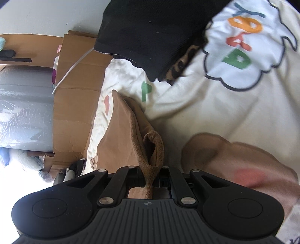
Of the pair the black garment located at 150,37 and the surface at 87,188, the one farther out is the black garment located at 150,37.
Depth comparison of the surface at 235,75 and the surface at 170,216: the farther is the surface at 235,75.
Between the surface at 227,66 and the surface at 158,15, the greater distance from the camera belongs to the surface at 158,15.
